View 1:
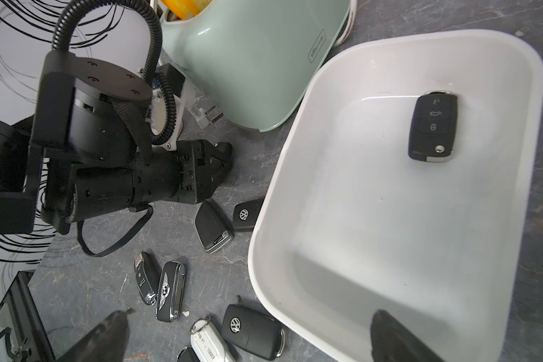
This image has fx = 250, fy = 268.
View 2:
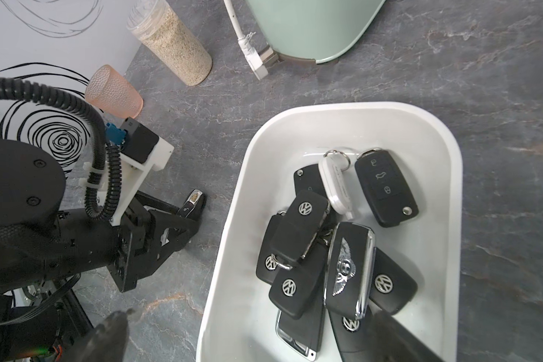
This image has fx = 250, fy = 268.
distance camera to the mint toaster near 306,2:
236 millimetres
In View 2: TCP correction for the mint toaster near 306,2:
52 millimetres to the right, then 119 millimetres up
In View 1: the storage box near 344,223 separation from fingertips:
178 millimetres
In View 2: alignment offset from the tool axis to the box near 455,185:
126 millimetres to the right, then 14 millimetres up
